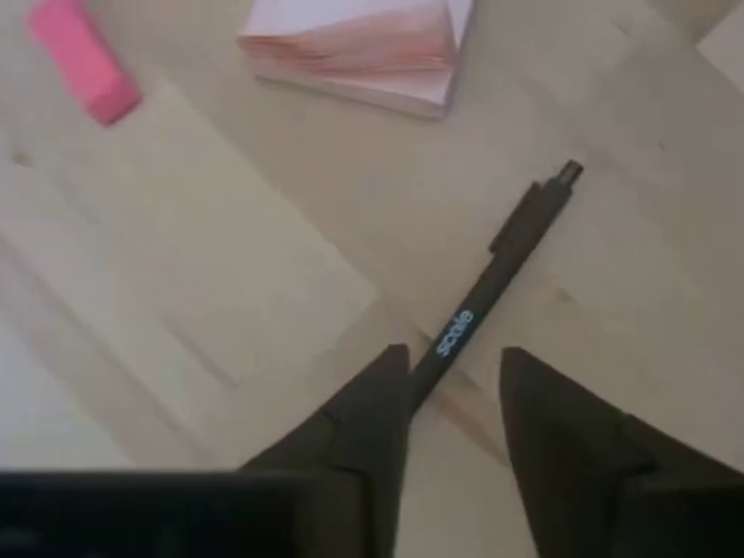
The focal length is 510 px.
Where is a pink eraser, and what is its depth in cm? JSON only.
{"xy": [83, 58], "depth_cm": 19.0}
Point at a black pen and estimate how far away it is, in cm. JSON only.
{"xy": [492, 284], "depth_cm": 18.2}
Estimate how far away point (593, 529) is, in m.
0.06
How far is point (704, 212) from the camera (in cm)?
17.8
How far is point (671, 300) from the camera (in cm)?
18.0
